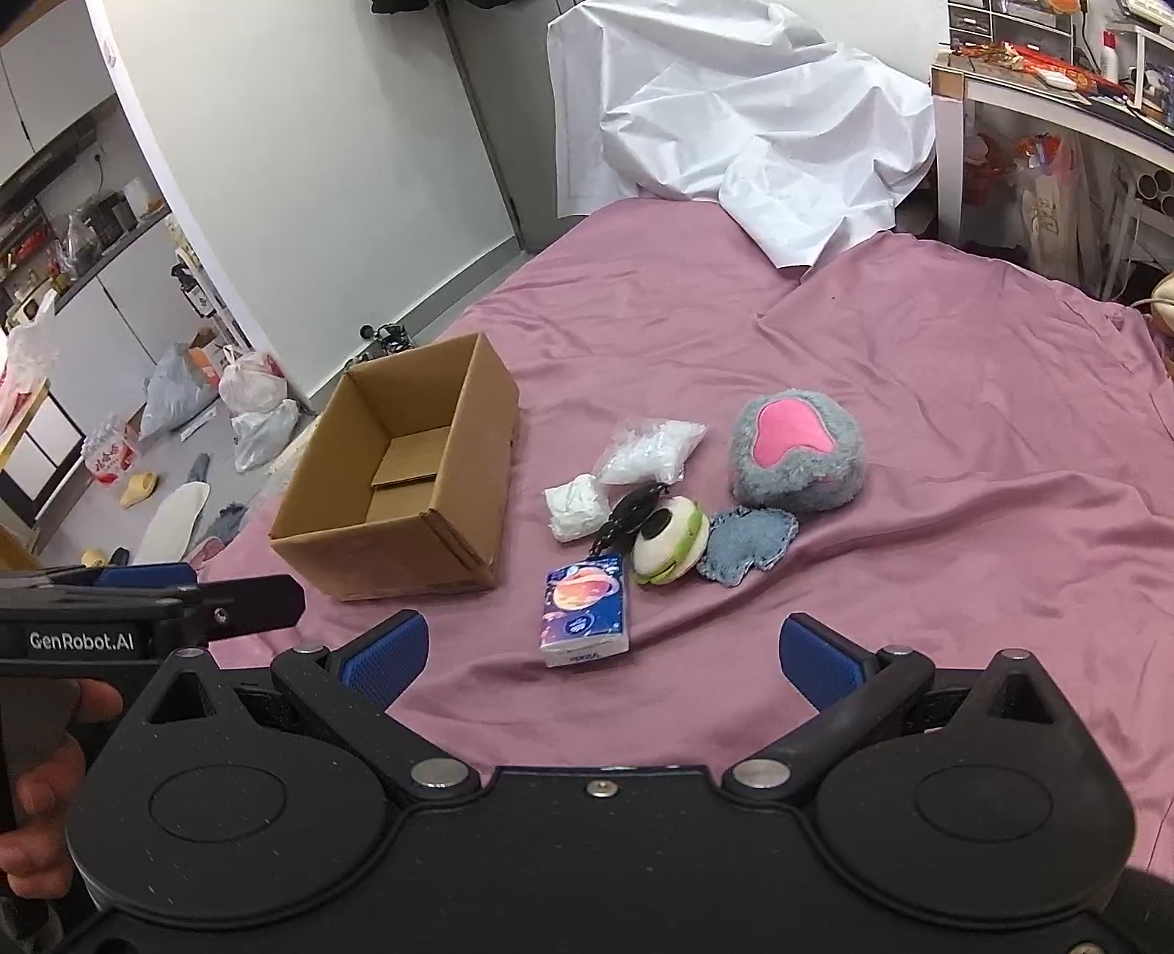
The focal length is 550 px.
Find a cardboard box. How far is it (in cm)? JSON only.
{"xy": [401, 445], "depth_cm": 52.0}
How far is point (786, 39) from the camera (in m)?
0.671
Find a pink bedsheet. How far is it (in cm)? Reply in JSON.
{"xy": [1012, 405], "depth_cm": 36.7}
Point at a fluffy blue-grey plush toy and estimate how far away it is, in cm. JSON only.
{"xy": [797, 452], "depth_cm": 30.9}
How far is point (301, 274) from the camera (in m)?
1.240
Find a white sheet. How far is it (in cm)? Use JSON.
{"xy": [731, 104], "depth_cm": 72.5}
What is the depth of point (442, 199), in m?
1.479
